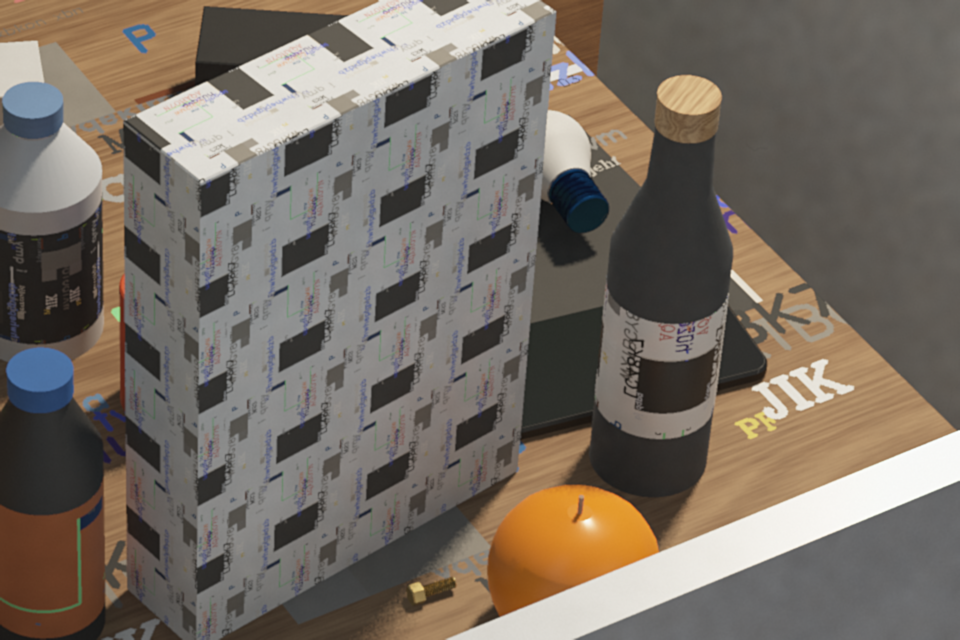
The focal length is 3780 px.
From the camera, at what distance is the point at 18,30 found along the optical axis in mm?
2162

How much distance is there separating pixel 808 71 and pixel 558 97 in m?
0.27

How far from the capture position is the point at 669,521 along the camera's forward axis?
74.16 inches

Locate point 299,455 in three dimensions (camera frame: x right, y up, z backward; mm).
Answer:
(-84, -63, -1768)

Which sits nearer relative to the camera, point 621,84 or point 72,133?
point 72,133

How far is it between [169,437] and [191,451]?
0.054 feet

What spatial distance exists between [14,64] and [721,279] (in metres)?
0.46

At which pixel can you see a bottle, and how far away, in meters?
[665, 307], 1.815 meters

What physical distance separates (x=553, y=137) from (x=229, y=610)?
375 millimetres

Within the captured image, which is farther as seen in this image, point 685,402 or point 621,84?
point 621,84

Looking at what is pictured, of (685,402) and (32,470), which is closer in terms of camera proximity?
(32,470)

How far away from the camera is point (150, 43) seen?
2159mm

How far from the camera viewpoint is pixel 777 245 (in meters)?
2.46

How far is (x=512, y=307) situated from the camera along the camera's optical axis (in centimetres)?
182.3

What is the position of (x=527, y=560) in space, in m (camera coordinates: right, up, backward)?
(0.022, -0.112, -1.766)

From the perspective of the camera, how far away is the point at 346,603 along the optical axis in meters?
1.83

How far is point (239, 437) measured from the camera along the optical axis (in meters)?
1.73

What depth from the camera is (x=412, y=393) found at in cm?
180.4
